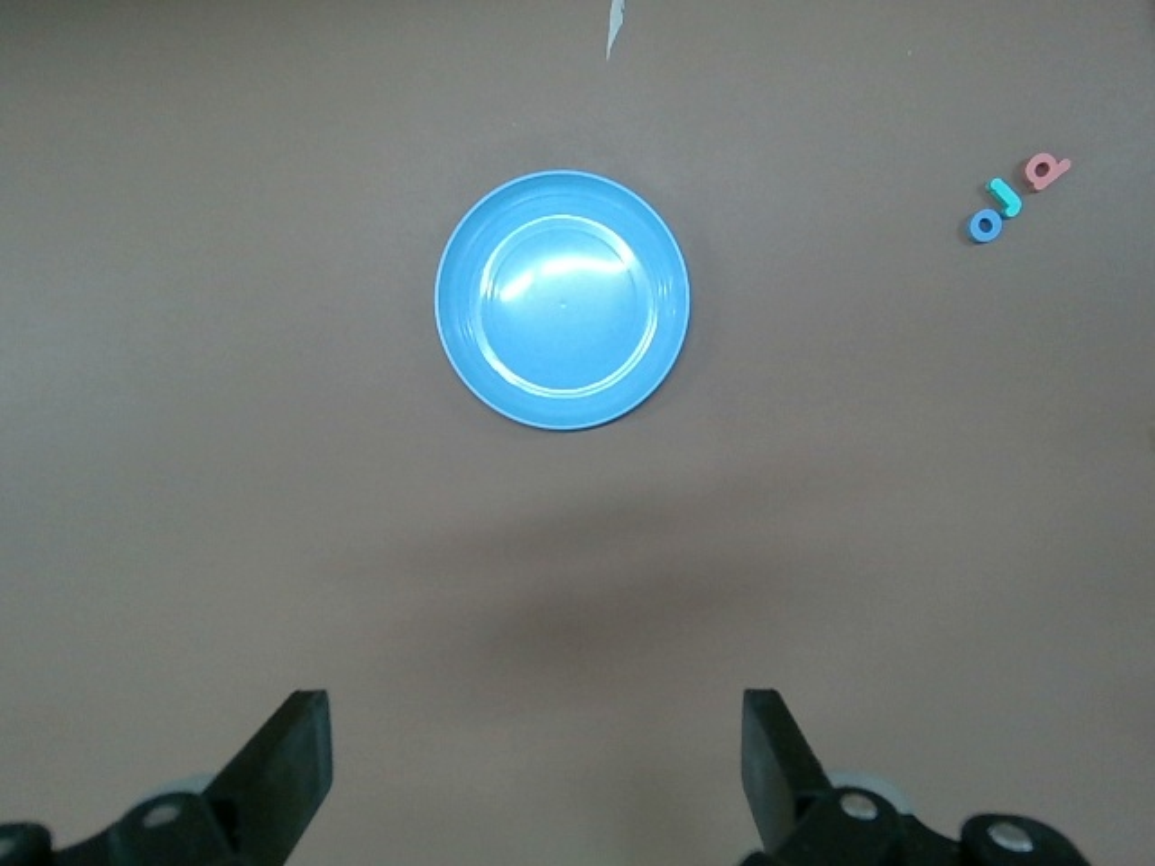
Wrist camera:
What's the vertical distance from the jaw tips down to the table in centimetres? About 41.5 cm.
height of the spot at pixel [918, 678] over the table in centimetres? About 0.0 cm.
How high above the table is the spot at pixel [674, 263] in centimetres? About 1.9 cm.
